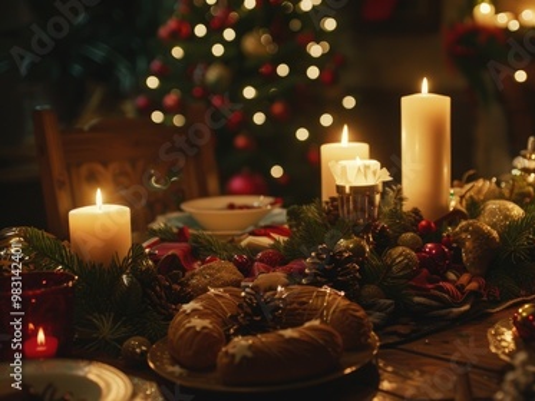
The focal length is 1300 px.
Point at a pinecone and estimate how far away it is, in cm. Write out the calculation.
Position in the image: (333, 271)
Endpoints: (307, 258), (359, 284)
Apparent size = sqrt((359 - 307)**2 + (284 - 258)**2) = 58 px
Actual size ~ 7.1 cm
Depth = focal length * actual size / apparent size = 1300 * 7.1 / 58 = 159.1 cm
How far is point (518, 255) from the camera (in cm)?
179.0
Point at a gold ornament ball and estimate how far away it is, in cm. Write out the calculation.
Position in the image: (476, 245)
Endpoints: (469, 219), (484, 274)
Apparent size = sqrt((484 - 469)**2 + (274 - 219)**2) = 57 px
Actual size ~ 7.6 cm
Depth = focal length * actual size / apparent size = 1300 * 7.6 / 57 = 173.3 cm
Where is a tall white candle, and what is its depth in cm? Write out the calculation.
Position in the image: (426, 152)
Endpoints: (423, 79), (428, 218)
Apparent size = sqrt((428 - 423)**2 + (218 - 79)**2) = 139 px
Actual size ~ 20.5 cm
Depth = focal length * actual size / apparent size = 1300 * 20.5 / 139 = 191.7 cm
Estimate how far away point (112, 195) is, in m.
2.475
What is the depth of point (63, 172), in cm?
236.7
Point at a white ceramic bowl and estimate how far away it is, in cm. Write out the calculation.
Position in the image: (230, 211)
Endpoints: (182, 209), (278, 205)
Apparent size = sqrt((278 - 182)**2 + (209 - 205)**2) = 96 px
Actual size ~ 15.4 cm
Depth = focal length * actual size / apparent size = 1300 * 15.4 / 96 = 208.5 cm
